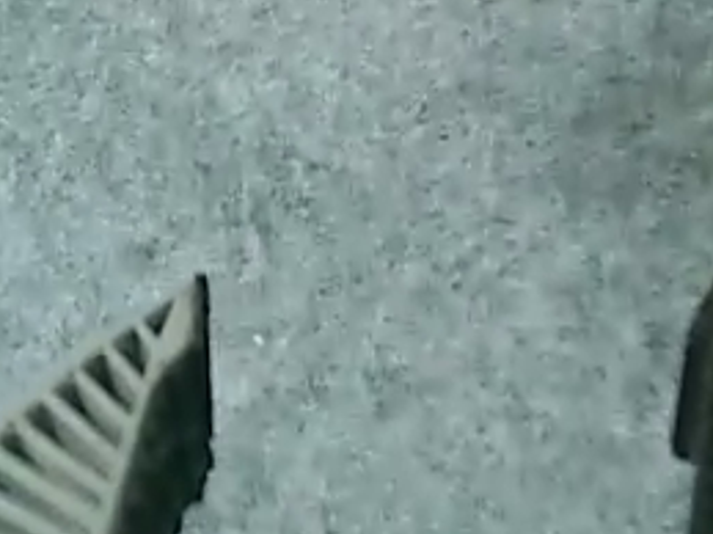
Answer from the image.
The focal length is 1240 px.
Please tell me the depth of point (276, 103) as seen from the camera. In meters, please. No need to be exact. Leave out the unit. 0.23
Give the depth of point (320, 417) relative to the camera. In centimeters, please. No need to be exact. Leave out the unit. 23
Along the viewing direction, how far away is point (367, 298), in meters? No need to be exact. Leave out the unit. 0.23
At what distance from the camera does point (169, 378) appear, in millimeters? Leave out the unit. 116
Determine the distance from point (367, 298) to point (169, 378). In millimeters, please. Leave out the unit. 111
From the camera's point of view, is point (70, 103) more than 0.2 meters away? yep
